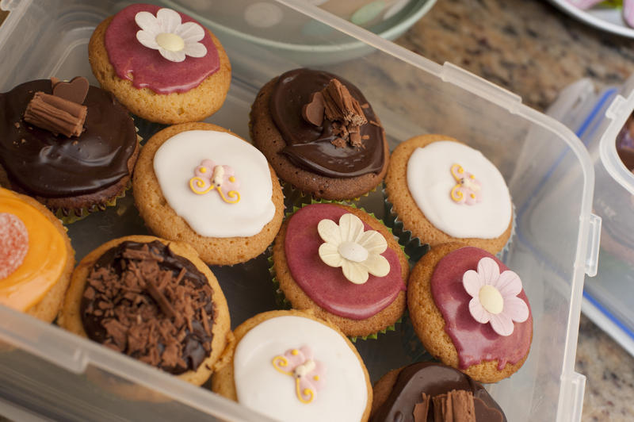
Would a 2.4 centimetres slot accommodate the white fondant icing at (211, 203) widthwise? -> no
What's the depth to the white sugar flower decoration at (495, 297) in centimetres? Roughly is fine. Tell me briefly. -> Somewhere near 37 centimetres.
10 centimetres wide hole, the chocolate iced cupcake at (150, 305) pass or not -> yes
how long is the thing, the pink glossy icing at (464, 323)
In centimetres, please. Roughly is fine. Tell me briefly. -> Estimated 5 centimetres.
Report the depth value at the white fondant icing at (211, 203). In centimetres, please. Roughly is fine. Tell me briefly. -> Roughly 36 centimetres from the viewpoint.
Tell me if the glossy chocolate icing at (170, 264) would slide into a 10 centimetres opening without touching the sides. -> yes
